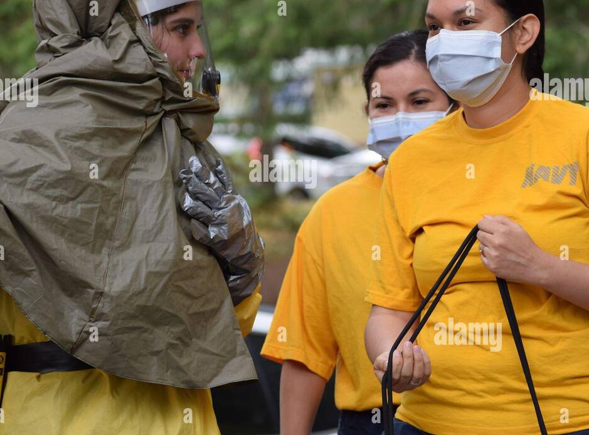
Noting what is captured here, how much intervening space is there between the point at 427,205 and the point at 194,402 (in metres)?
0.79

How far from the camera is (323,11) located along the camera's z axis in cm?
1123

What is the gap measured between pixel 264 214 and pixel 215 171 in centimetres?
1306

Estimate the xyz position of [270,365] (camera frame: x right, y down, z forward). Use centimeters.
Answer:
(-11, 68, 456)

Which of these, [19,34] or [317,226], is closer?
[317,226]

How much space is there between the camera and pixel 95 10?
8.47ft

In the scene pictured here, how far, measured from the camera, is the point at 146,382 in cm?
246

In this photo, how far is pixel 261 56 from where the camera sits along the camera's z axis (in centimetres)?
1162

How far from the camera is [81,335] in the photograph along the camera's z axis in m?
2.31

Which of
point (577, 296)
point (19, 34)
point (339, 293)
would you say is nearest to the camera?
point (577, 296)

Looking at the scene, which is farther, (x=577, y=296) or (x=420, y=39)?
(x=420, y=39)

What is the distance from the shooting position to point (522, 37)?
8.22 ft

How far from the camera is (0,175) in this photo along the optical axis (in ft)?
7.35

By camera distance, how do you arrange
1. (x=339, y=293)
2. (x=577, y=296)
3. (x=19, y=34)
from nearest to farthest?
(x=577, y=296)
(x=339, y=293)
(x=19, y=34)

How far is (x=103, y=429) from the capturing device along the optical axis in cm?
243

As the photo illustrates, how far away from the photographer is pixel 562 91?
28.9ft

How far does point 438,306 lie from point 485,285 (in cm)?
14

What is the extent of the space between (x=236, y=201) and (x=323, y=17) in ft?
29.0

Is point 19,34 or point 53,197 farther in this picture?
point 19,34

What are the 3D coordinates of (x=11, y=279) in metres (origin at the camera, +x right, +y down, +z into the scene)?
(-0.64, 0.14, 2.26)

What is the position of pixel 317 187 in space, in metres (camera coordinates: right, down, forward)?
(0.50, -0.64, 21.39)

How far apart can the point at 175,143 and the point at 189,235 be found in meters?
0.25

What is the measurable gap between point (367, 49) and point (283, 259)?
4614mm
